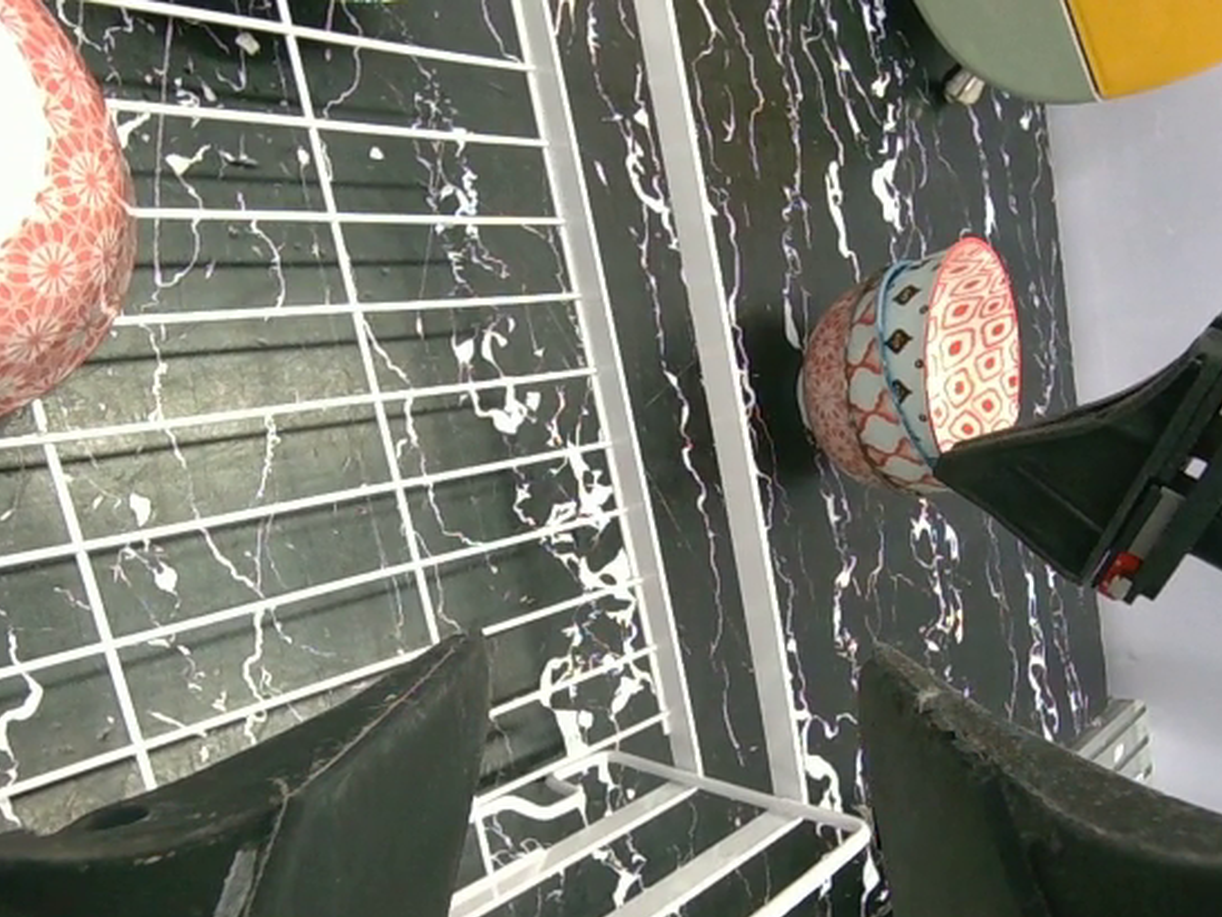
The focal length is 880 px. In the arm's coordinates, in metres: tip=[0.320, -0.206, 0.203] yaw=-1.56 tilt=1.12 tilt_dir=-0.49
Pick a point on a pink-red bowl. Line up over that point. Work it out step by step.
Pink-red bowl: pixel (43, 202)
Spot straight below the gripper: (271, 617)
Gap right in the picture ≈ -0.075 m
Gap up in the picture ≈ 0.087 m
Picture right, in the arm's axes = (cos(yaw), sin(yaw)) = (cos(-1.56), sin(-1.56)) = (0.011, -1.000)
Picture up, in the arm's axes = (-sin(yaw), cos(yaw)) = (1.000, 0.011)
Move = gap right × picture right + gap up × picture up = -0.075 × (0.011, -1.000) + 0.087 × (1.000, 0.011) = (0.086, 0.076) m
Target = tip + move = (0.320, -0.206) + (0.086, 0.076) = (0.406, -0.130) m
Distance to move = √(0.086² + 0.076²) = 0.115 m
Lined up before moving (within 0.02 m)? 0.115 ≥ 0.02, so no
